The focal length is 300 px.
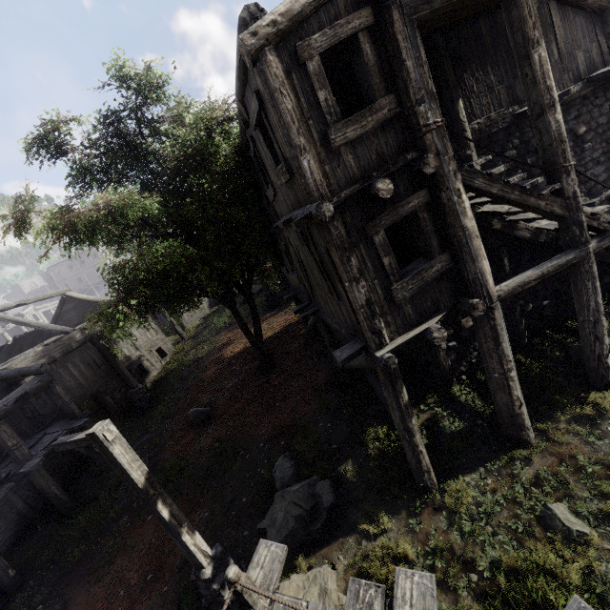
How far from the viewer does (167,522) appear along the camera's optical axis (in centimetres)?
561

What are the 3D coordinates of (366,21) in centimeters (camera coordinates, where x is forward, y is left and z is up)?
(465, -94, 432)

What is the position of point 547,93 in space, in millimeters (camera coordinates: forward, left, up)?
(5320, -4231, 3683)

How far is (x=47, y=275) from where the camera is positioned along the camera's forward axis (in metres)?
55.3

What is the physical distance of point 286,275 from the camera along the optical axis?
14141mm

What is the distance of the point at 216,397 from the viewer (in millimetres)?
14602

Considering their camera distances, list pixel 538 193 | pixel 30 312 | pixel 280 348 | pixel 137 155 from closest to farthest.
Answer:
pixel 538 193 < pixel 137 155 < pixel 280 348 < pixel 30 312

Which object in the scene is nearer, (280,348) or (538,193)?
(538,193)

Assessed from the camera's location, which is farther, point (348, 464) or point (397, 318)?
point (348, 464)

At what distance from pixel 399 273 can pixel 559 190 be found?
140 inches

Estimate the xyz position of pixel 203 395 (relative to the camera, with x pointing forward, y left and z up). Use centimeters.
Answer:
(1544, 514, -456)

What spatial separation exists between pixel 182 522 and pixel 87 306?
21.6m

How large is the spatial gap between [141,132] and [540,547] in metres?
14.1

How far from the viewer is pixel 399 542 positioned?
5.80 m

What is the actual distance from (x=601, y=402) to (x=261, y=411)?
9989mm

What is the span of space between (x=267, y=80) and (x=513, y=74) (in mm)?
6723

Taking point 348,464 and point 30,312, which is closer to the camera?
point 348,464

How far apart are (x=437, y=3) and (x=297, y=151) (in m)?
3.02

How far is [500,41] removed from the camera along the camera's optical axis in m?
7.23

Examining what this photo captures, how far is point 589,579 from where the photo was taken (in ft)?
14.9

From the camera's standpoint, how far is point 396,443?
786 centimetres

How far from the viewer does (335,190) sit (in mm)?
5090

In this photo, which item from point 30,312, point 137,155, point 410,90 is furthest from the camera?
point 30,312
